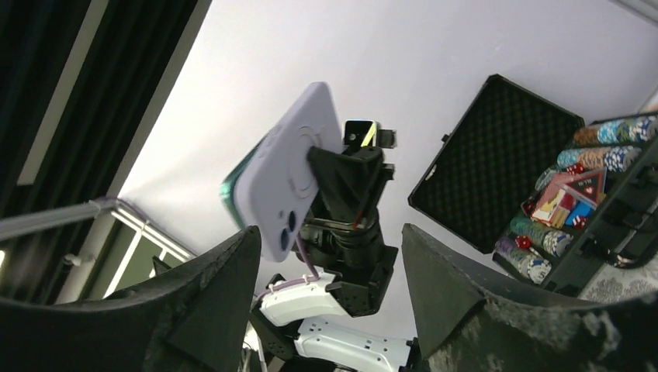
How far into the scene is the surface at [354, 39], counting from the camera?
30.5 inches
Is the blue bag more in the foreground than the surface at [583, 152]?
No blue bag in view, so I can't say.
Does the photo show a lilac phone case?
yes
